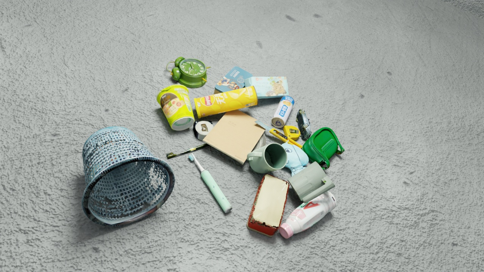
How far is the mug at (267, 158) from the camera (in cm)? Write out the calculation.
Edges: (249, 165), (286, 152)
True size parallel to the image plane ≈ 12.0 cm
Size in pixels = √((286 − 249)² + (165 − 152)²) = 39 px
Focal length ≈ 350 px
Distance = focal length × true size / size in pixels = 350 × 12.0 / 39 = 107.7 cm
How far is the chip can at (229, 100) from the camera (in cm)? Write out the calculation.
Edges: (195, 108), (256, 94)
True size parallel to the image plane ≈ 21.6 cm
Size in pixels = √((256 − 195)² + (108 − 94)²) = 63 px
Distance = focal length × true size / size in pixels = 350 × 21.6 / 63 = 120.0 cm
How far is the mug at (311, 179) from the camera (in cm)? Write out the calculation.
Edges: (295, 192), (325, 173)
True size parallel to the image plane ≈ 10.6 cm
Size in pixels = √((325 − 295)² + (192 − 173)²) = 36 px
Distance = focal length × true size / size in pixels = 350 × 10.6 / 36 = 103.1 cm
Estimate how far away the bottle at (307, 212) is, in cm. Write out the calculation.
Edges: (280, 234), (333, 195)
True size parallel to the image plane ≈ 19.3 cm
Size in pixels = √((333 − 280)² + (234 − 195)²) = 66 px
Distance = focal length × true size / size in pixels = 350 × 19.3 / 66 = 102.3 cm
